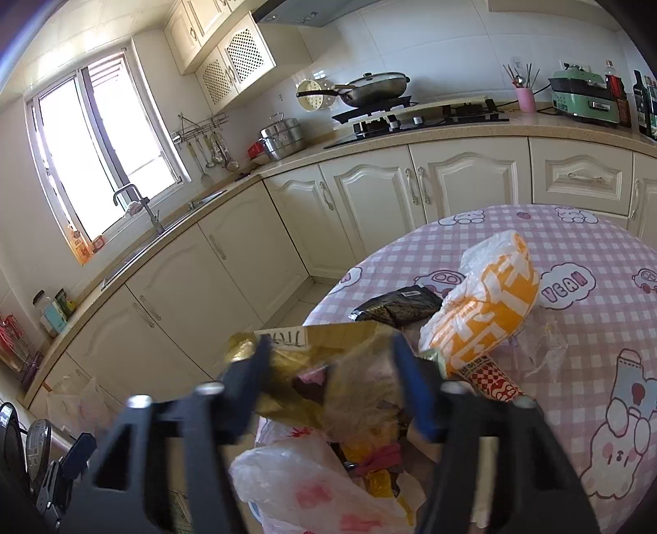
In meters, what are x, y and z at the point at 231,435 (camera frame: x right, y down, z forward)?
(-0.030, 0.048, 0.061)

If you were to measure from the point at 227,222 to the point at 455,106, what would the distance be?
115.2 centimetres

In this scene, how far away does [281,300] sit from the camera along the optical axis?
145.5 cm

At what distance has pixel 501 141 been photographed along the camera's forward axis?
0.542 metres

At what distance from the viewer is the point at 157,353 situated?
89.5 cm

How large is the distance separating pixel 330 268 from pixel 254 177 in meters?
0.663

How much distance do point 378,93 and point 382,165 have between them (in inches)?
14.43

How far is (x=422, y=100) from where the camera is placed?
40.07 inches

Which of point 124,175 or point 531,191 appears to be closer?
point 531,191

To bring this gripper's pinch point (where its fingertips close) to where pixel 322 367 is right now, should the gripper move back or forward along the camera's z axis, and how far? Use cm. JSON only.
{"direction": "back", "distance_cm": 2.9}

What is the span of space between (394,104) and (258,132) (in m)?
1.309

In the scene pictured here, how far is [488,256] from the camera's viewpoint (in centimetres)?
14.5

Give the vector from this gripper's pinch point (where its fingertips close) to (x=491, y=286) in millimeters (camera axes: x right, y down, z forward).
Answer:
(100, -29, 8)

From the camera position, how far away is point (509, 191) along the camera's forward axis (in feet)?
2.044

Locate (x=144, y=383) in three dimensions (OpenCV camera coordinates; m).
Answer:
(-0.845, 0.490, 0.838)

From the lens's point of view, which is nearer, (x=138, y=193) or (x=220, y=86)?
(x=138, y=193)

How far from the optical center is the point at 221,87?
1.241 meters

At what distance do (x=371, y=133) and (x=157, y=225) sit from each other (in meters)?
1.231

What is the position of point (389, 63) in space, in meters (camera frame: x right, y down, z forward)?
(0.308, -1.115, 0.955)

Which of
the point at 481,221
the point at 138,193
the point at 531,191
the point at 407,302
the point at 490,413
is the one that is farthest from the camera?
the point at 138,193

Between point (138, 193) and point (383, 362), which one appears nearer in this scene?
point (383, 362)

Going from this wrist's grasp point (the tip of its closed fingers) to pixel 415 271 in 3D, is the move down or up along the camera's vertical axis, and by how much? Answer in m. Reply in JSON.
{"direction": "up", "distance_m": 0.041}

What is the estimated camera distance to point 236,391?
0.242ft

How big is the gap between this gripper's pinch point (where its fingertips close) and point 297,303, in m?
1.435

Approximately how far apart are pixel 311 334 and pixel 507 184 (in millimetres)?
812

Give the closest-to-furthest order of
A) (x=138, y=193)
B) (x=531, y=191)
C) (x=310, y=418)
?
(x=310, y=418)
(x=531, y=191)
(x=138, y=193)

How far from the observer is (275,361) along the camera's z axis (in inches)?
4.12
